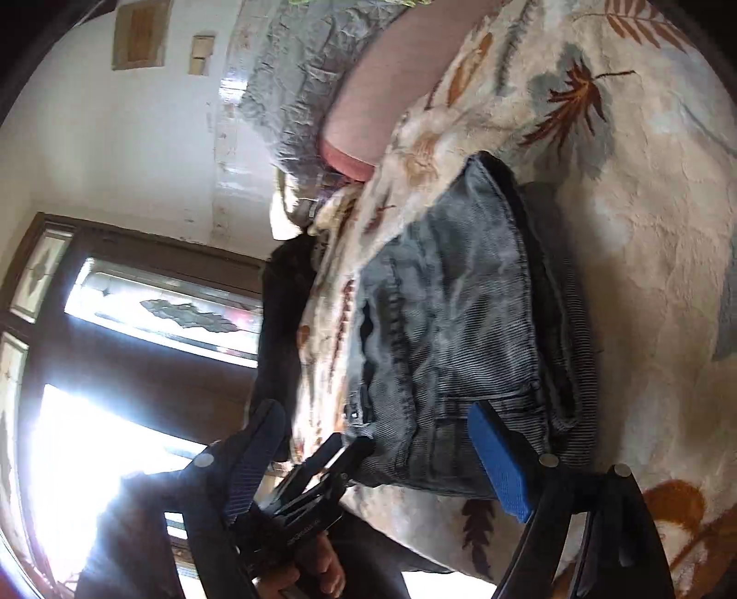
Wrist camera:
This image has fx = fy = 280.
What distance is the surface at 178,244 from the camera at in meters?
In this image, the depth of the surface at 178,244 is roughly 1.256 m.
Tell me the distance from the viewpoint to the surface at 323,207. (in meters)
From the lens, the surface at 323,207 is about 0.809 m away.
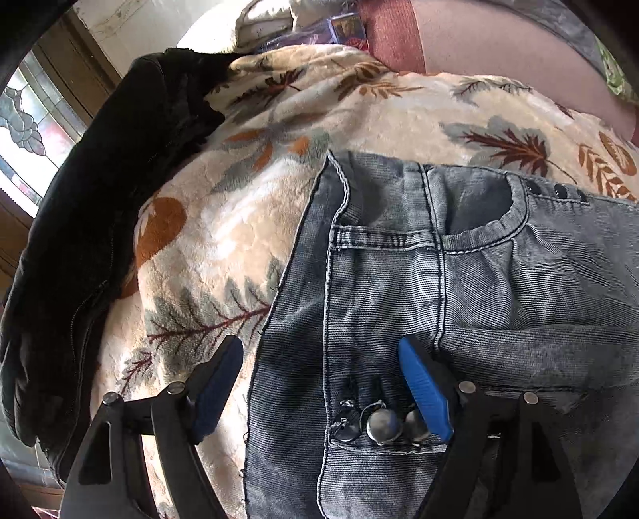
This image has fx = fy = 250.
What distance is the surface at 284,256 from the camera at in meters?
In this image, the depth of the surface at 284,256 is roughly 0.151 m.
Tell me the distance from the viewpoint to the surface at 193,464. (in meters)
From the lens, the surface at 193,464 is about 0.041 m away.
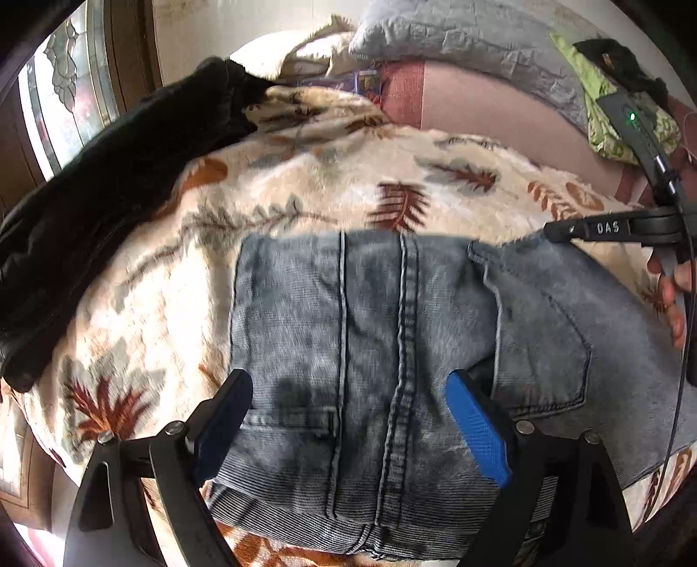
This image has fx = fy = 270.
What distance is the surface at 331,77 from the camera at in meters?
In this image, the depth of the surface at 331,77 is roughly 0.462 m.
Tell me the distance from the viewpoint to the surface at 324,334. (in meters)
From the lens, the surface at 324,334 is about 0.132 m away.
